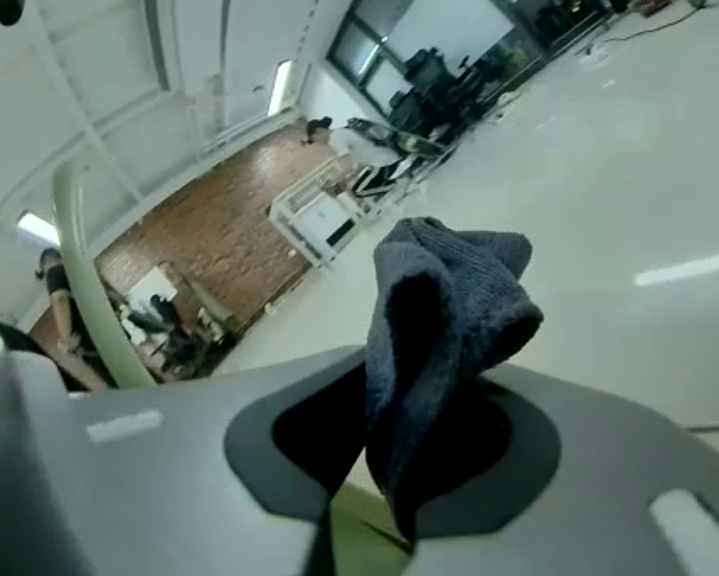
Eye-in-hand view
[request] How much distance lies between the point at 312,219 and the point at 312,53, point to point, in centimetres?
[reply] about 289 cm
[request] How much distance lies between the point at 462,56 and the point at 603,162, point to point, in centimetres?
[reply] about 336 cm
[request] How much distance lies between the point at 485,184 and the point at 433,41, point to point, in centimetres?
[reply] about 328 cm
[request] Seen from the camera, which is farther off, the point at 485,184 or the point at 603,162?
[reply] the point at 485,184
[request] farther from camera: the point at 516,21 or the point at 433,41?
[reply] the point at 433,41
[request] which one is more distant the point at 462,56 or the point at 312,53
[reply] the point at 312,53
